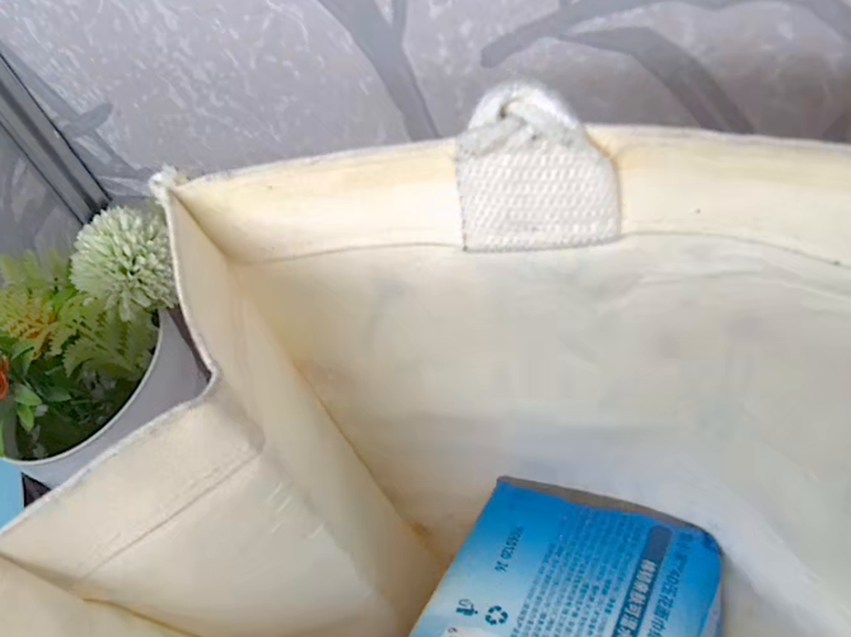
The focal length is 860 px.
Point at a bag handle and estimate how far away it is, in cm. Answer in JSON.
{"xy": [536, 179], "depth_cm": 20.4}
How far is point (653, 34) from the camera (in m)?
0.43
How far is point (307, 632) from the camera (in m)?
0.32
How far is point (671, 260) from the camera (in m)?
0.21
